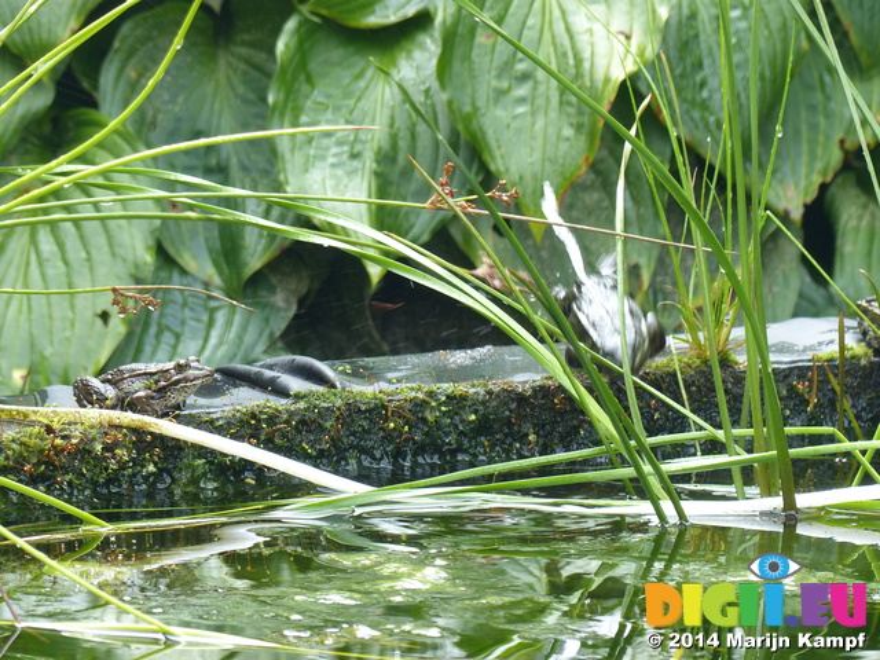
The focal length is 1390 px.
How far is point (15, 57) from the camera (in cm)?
127.0
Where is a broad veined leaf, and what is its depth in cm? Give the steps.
Pixel: (362, 99)
Edge pixels: (326, 25), (411, 239)
Apparent size = √((411 - 326)² + (239 - 25)²) = 230 px
True size ≈ 21.5 cm
Distance = focal length · true size / apparent size = 1390 · 21.5 / 230 = 129.9 cm
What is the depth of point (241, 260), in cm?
132.1
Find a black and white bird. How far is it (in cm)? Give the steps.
Pixel: (601, 304)
Edge pixels: (545, 182), (640, 369)
Apparent size = √((640 - 545)² + (369 - 182)²) = 210 px
True size ≈ 13.2 cm
Distance = focal length · true size / apparent size = 1390 · 13.2 / 210 = 87.4 cm
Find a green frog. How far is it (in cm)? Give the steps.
Pixel: (143, 387)
Edge pixels: (73, 395), (212, 377)
Apparent size = √((212 - 73)² + (395 - 377)²) = 140 px
True size ≈ 8.0 cm
Distance = focal length · true size / apparent size = 1390 · 8.0 / 140 = 79.4 cm
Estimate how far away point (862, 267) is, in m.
1.383
